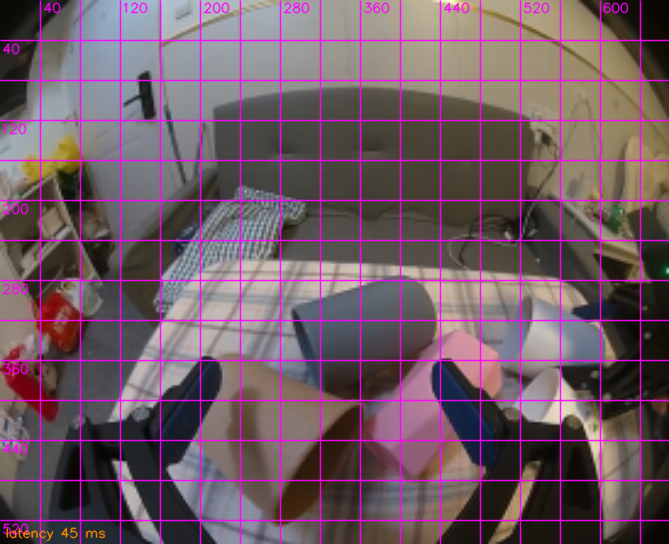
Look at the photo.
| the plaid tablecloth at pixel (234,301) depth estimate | 28 centimetres |
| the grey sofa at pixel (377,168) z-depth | 76 centimetres |
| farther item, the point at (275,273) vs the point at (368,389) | the point at (275,273) |
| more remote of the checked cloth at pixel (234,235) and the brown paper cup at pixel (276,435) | the checked cloth |
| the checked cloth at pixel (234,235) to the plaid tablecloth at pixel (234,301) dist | 47 centimetres |
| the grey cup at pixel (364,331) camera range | 17 centimetres |
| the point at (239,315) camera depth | 27 centimetres |
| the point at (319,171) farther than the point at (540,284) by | 53 centimetres |
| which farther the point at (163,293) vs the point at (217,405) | the point at (163,293) |
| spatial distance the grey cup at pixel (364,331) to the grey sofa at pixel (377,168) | 74 centimetres |
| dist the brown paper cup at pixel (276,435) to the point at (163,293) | 62 centimetres |
